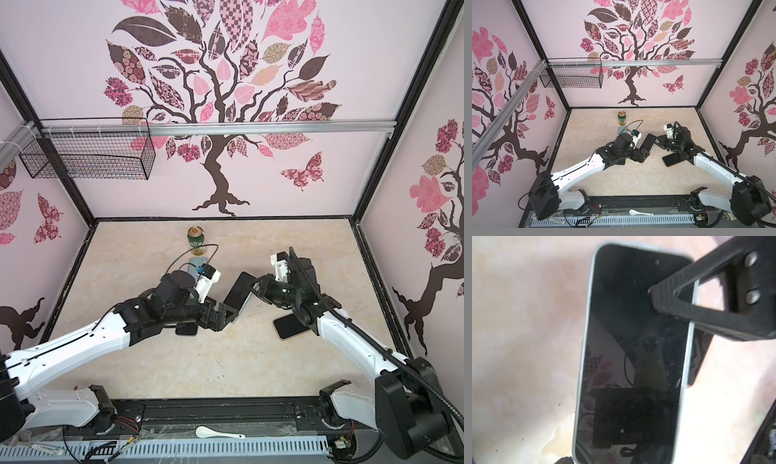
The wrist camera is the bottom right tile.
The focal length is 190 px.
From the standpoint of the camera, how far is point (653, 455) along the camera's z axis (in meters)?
0.129

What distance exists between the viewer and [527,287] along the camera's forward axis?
306 mm

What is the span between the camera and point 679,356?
0.128 meters

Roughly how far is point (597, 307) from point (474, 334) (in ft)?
0.668

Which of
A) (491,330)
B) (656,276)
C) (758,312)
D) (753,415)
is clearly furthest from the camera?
(753,415)

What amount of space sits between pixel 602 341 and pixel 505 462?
0.611ft

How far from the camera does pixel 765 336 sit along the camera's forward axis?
0.104 m

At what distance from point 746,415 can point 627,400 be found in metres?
0.331

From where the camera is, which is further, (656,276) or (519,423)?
(519,423)

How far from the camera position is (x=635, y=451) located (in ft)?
0.430

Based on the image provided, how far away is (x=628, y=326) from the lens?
0.436 feet

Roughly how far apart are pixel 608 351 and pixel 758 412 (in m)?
0.382

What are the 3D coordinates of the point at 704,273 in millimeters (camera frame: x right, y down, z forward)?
(53, -47, 119)

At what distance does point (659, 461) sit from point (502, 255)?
1.080 ft

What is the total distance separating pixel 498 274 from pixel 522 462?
0.229 m

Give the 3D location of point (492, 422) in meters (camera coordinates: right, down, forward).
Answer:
(-0.140, 0.075, 0.239)

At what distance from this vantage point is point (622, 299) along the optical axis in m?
0.134

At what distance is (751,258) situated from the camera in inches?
4.19

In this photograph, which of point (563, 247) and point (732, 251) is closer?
point (732, 251)

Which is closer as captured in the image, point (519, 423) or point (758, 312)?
point (758, 312)

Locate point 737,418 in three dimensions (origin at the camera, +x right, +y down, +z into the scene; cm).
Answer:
(22.0, 12.4, 33.0)

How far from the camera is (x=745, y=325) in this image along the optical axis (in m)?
0.108

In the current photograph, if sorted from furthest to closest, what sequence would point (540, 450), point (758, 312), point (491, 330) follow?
point (491, 330), point (540, 450), point (758, 312)
